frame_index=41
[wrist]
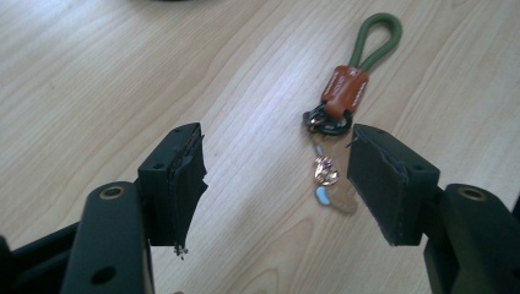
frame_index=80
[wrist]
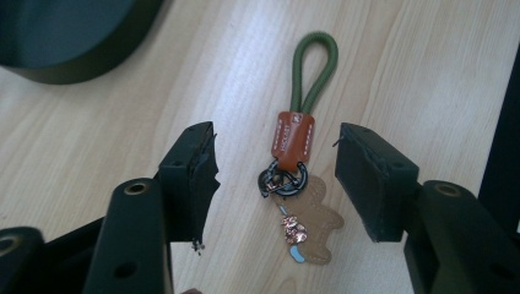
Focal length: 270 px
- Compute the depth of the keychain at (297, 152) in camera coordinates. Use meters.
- ~0.178 m.
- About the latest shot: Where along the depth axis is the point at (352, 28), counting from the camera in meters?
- ~0.203 m.
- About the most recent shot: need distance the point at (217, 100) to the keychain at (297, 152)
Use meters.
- ~0.072 m.
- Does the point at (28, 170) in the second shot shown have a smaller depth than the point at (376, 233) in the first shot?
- No.
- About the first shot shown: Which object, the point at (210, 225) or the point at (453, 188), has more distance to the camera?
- The point at (210, 225).
